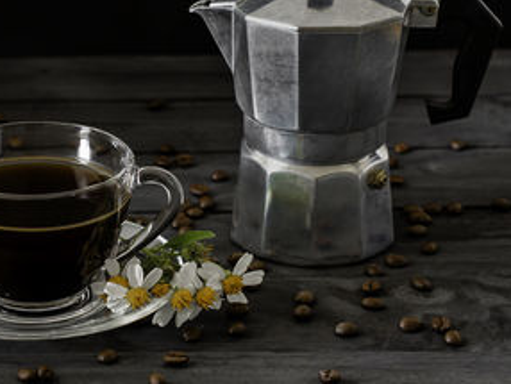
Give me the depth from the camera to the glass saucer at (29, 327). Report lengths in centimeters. 79.1 centimeters
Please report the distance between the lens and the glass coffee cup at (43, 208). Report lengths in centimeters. 78.0 centimeters
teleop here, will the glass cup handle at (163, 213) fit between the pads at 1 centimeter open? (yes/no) No
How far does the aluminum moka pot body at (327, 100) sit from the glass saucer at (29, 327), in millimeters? 178 millimeters
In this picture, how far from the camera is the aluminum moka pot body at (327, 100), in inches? 33.3 inches
